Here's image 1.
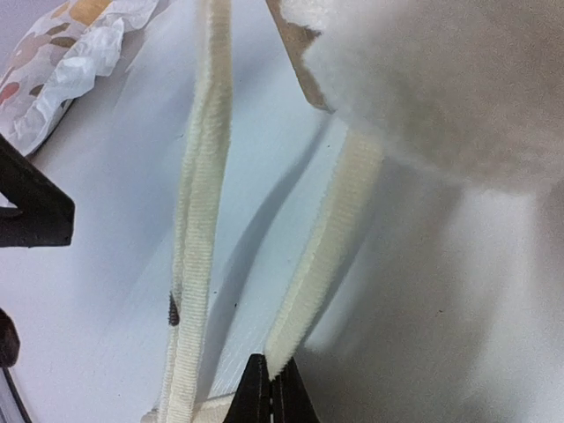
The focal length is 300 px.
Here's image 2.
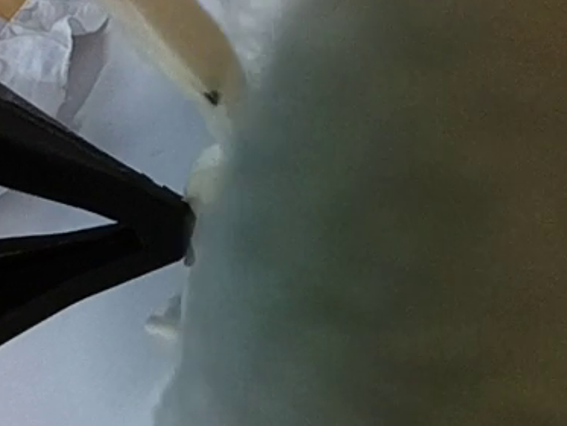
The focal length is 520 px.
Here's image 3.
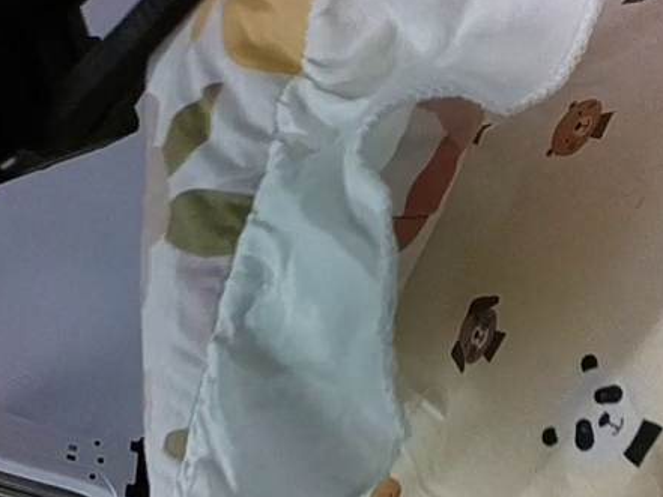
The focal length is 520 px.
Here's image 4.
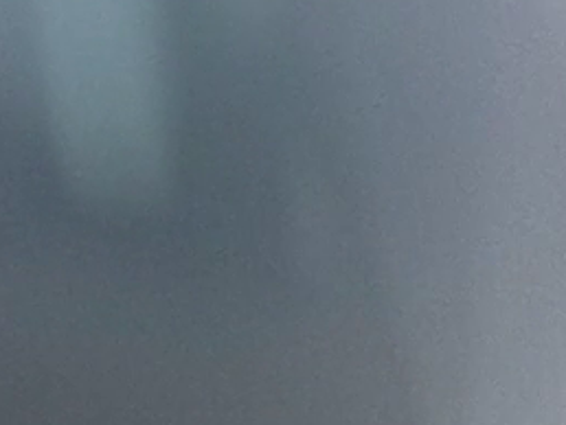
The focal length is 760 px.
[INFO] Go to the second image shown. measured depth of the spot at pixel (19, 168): 95 mm
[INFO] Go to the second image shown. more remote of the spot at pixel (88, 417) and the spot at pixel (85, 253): the spot at pixel (88, 417)
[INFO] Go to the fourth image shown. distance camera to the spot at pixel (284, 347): 206 mm
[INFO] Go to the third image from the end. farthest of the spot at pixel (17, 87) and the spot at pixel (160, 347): the spot at pixel (17, 87)
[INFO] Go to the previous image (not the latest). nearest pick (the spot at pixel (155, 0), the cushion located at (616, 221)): the spot at pixel (155, 0)
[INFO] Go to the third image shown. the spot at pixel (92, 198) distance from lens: 531 mm
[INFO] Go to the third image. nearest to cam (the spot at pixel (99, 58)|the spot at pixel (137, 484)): the spot at pixel (99, 58)
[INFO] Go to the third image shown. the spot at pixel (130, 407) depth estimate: 669 mm
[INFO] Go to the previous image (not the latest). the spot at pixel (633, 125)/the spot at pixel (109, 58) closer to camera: the spot at pixel (109, 58)
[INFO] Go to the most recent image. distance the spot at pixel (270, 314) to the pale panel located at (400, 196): 47 mm
